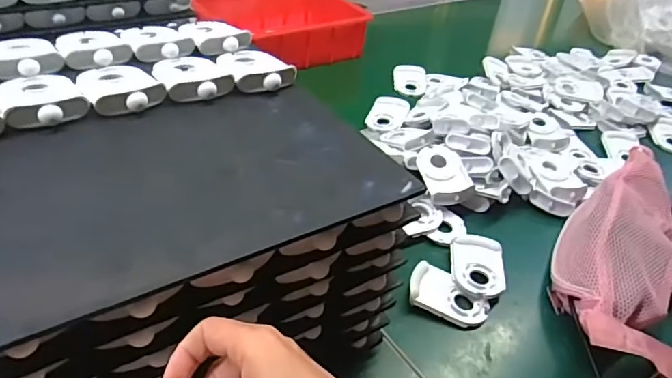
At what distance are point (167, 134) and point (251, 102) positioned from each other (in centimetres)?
8.2

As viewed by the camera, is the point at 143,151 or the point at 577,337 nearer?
the point at 143,151

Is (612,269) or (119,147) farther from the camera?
(612,269)

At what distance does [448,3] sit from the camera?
138.2 cm

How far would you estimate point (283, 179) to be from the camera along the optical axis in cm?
36.6

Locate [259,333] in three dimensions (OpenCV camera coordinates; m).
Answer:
(-0.042, 0.080, 0.280)

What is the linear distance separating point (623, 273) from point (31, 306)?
51.7cm

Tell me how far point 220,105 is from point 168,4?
23.5 centimetres

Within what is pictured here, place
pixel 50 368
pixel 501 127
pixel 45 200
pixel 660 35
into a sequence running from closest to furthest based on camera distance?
pixel 50 368, pixel 45 200, pixel 501 127, pixel 660 35

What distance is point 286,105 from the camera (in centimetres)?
45.0

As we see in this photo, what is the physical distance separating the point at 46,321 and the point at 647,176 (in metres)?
0.67

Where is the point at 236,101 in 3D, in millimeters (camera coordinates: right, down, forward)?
(-88, -77, 446)

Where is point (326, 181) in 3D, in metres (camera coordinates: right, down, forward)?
(-0.007, -0.005, 0.365)

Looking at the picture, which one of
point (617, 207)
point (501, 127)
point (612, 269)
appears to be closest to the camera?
point (612, 269)

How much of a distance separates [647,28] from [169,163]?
3.810 ft

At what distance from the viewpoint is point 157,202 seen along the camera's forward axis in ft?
1.09

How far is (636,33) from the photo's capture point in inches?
43.93

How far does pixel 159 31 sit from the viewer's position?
0.53 m

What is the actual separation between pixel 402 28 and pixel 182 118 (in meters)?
1.09

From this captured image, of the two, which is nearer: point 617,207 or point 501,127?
point 617,207

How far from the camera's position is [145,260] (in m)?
0.29

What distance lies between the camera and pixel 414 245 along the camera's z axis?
1.966ft

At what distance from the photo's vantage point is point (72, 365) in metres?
0.28
